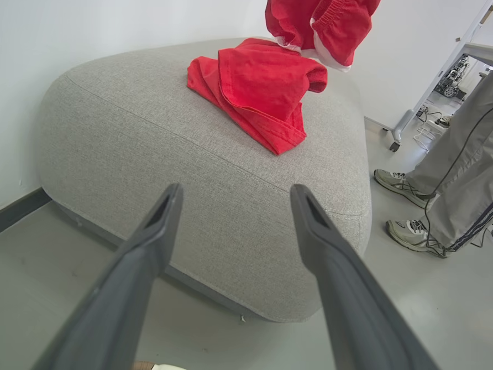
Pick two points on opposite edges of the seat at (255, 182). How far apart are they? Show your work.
Real size: about 53.4 cm
Edge pixels: (42, 101), (371, 226)
Size in pixels = sqrt((371 - 42)^2 + (226 - 101)^2) = 352 px
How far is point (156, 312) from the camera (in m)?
0.503
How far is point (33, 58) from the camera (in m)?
0.413
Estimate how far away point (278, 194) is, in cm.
36.0
